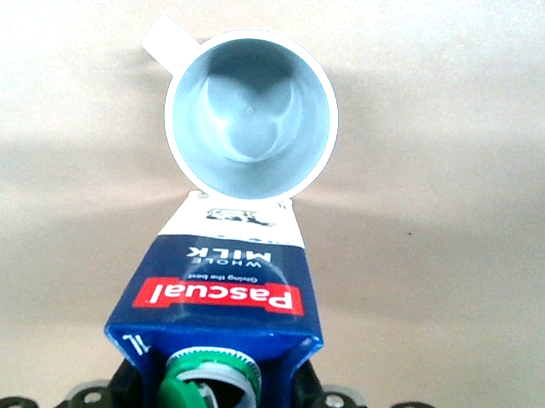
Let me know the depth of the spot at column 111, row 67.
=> Its depth is about 27.8 cm.
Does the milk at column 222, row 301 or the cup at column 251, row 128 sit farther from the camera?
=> the cup
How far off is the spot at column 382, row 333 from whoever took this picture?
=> The depth is 34.3 cm.
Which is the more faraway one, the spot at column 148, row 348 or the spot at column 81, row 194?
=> The spot at column 81, row 194 sits farther back.
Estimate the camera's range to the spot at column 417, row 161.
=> 30.7 cm.
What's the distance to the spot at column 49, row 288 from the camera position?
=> 31.9 cm.
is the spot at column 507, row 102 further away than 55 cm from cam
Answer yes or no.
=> no
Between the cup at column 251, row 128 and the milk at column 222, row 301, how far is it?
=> Roughly 17.2 cm in a straight line.
